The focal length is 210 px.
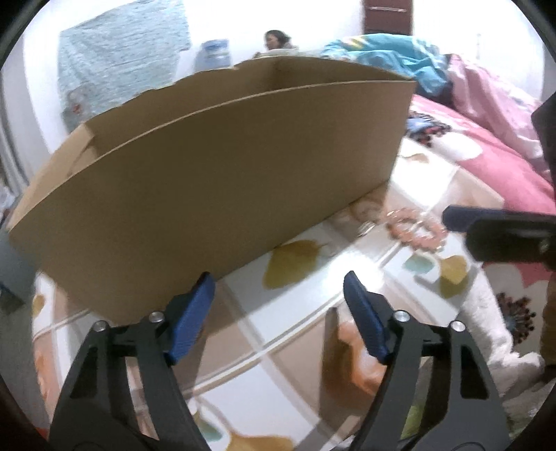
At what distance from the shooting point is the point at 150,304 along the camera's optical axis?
0.12 metres

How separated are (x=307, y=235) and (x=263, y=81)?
0.812 feet

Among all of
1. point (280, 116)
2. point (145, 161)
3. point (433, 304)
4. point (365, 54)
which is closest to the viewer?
point (145, 161)

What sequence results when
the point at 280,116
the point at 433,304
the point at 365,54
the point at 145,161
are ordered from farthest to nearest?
the point at 365,54
the point at 433,304
the point at 280,116
the point at 145,161

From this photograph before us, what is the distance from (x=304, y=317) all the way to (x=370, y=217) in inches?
4.24

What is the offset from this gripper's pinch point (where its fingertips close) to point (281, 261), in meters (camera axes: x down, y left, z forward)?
(-0.004, -0.002, 0.026)

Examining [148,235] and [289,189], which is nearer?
[148,235]

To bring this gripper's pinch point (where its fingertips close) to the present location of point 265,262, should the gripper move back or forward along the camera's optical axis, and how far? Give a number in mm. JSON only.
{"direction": "forward", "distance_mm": 27}

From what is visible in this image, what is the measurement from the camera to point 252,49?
1616 millimetres

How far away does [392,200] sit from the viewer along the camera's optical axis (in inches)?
7.63

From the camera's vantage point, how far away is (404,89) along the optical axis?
125 millimetres

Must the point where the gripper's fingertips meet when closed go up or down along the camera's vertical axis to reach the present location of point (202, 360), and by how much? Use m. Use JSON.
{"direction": "down", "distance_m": 0.054}

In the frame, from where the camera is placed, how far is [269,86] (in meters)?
0.28

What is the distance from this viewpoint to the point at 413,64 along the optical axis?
43.6 cm

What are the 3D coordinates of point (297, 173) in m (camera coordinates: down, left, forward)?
(-0.027, -0.011, 0.122)

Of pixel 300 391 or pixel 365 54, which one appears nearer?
pixel 300 391

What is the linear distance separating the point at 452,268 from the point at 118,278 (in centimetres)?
24.2

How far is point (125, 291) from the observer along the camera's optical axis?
0.10 meters

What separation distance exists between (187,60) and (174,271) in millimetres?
2190

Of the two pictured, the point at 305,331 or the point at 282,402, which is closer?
the point at 282,402

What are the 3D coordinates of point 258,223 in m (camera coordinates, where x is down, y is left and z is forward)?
(0.001, 0.013, 0.131)

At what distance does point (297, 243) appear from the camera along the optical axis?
168 millimetres

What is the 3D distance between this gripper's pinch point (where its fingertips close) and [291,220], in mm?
41

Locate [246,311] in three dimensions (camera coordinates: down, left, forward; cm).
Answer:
(6.0, 2.2, 13.2)

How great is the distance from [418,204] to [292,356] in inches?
7.28

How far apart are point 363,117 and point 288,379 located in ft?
0.55

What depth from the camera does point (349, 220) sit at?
0.592ft
